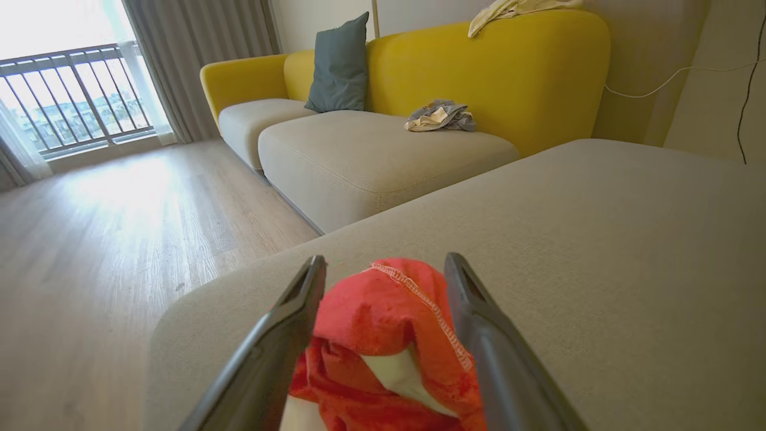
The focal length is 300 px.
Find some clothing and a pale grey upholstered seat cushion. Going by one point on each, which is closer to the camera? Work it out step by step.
Clothing: at (443, 114), depth ≈ 89.6 cm
Pale grey upholstered seat cushion: at (607, 232), depth ≈ 41.0 cm
Compare the depths: 41.0 < 89.6
Closer to the camera: pale grey upholstered seat cushion
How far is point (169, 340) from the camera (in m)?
0.348
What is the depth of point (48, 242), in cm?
135.1
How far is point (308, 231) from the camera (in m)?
1.183
